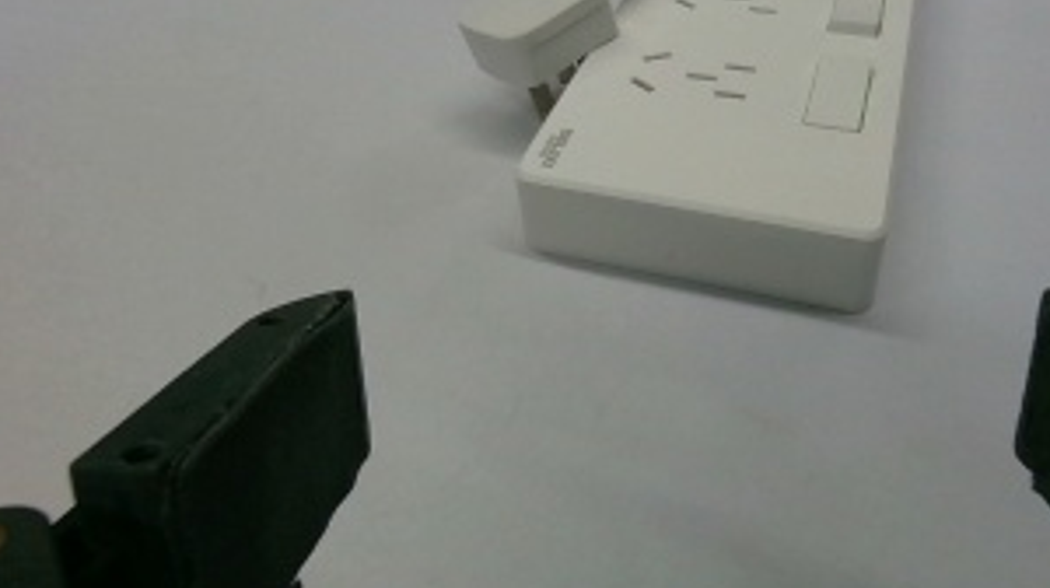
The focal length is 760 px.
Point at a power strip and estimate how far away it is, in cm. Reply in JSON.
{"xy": [705, 166], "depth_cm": 17.8}
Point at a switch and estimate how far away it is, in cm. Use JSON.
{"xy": [845, 71], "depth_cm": 19.9}
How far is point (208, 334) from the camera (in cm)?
18.2
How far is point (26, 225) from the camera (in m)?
0.214
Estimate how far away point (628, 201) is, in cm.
17.4
